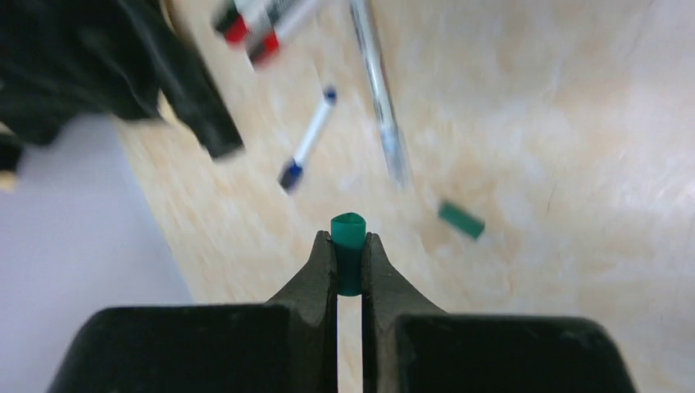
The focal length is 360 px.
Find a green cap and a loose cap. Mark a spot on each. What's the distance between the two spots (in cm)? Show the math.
Green cap: pixel (347, 239), depth: about 12.6 cm
Loose cap: pixel (461, 219), depth: about 23.2 cm
Gap in the image plane: about 7.3 cm
Depth gap = 23.2 - 12.6 = 10.6 cm
Straight-line distance = sqrt(gap in the image plane^2 + depth gap^2) = sqrt(7.3^2 + 10.6^2) = 12.9 cm
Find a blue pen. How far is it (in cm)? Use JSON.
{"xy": [311, 133], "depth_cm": 27.3}
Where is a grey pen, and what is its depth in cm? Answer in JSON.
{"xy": [379, 91], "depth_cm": 22.5}
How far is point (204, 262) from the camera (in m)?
0.504
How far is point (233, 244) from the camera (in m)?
0.431
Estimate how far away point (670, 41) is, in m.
0.148
